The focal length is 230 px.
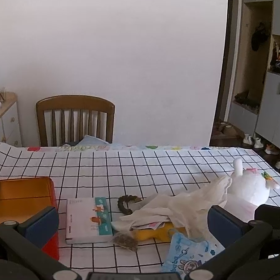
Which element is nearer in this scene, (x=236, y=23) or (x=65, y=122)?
(x=65, y=122)

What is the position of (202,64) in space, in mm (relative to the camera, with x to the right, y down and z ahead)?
(403, -485, 1397)

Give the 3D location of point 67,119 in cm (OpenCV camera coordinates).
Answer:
(-42.4, -12.3, 130.6)

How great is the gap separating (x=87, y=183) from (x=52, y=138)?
2.808ft

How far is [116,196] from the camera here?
0.519 meters

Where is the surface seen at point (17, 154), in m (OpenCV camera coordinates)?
(-0.375, 0.041, 0.642)

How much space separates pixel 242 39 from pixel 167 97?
2222 mm

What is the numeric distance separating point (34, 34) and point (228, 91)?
2740 mm

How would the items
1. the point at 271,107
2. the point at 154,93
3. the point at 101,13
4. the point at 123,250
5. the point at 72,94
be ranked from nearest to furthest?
1. the point at 123,250
2. the point at 101,13
3. the point at 72,94
4. the point at 154,93
5. the point at 271,107

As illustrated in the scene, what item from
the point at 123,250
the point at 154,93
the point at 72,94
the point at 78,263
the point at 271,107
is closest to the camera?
the point at 78,263

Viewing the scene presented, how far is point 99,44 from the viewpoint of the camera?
1.213m

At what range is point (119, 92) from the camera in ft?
4.438

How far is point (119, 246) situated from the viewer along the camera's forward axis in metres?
0.385

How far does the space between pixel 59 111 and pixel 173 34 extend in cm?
80.6

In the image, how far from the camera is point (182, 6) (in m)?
1.210

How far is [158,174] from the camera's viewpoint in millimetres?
624

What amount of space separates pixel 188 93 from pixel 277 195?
1009mm

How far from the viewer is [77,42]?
3.862 ft

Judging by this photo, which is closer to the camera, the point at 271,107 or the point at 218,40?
the point at 218,40

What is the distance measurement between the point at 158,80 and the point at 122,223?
1096 mm

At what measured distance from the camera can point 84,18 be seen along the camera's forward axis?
3.707ft

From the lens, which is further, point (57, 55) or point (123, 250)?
point (57, 55)

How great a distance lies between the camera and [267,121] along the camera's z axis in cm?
247.8
